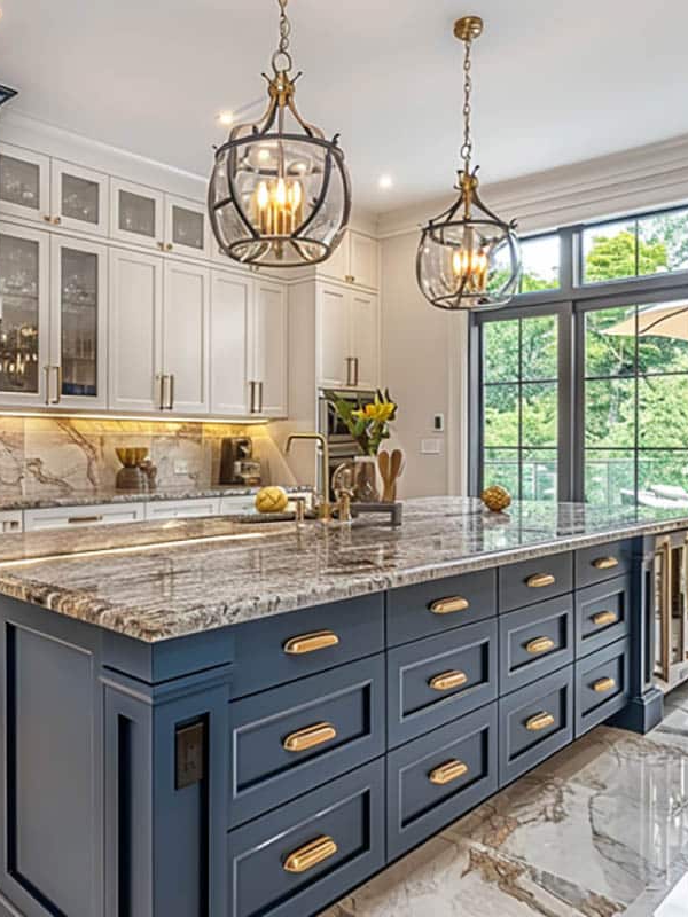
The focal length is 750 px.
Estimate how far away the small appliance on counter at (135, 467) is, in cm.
483.2
